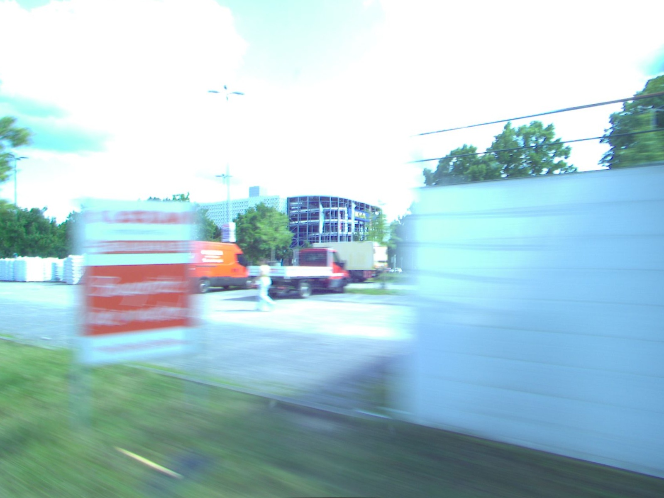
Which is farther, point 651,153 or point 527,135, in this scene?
point 651,153

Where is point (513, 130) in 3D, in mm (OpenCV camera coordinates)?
(1249, -783, 2821)

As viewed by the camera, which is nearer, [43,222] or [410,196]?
[410,196]

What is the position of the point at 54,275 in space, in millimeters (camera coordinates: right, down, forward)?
(-22319, 2063, 32743)

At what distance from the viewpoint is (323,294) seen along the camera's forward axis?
65.9 ft

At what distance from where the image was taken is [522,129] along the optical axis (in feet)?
9.08

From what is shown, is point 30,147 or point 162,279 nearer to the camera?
point 162,279

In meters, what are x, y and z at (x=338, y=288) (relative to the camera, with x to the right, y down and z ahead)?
(0.34, 1.91, 20.62)

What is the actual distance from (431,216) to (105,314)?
256cm

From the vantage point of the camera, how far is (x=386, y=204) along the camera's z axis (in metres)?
21.4

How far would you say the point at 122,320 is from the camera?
3.09 meters

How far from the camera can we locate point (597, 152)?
2.55 m

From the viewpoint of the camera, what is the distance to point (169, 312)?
330 cm

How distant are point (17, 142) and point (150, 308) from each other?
729 cm

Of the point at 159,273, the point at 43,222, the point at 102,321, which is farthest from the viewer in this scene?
the point at 43,222

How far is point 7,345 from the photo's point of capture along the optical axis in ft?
20.0

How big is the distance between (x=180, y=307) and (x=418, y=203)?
2085 millimetres

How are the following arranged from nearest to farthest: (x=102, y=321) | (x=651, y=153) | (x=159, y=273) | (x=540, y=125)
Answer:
(x=540, y=125) < (x=102, y=321) < (x=159, y=273) < (x=651, y=153)

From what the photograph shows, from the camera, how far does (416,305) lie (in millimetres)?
3141

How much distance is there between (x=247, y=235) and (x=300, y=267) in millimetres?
28236

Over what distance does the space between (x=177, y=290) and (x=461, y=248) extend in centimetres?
226

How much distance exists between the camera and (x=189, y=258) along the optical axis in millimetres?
3363

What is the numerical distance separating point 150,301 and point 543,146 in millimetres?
3073
